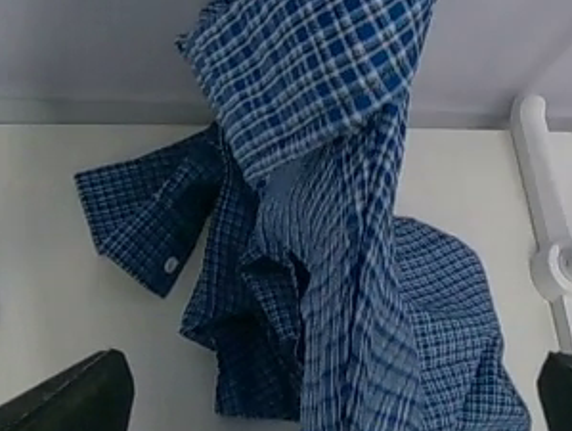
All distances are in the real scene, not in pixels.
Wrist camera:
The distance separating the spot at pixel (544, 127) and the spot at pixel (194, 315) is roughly 41.1 centimeters.
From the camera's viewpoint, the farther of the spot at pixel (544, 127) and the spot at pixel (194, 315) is the spot at pixel (544, 127).
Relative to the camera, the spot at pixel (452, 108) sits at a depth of 73.6 centimeters.
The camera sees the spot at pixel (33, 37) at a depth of 54.4 centimeters.
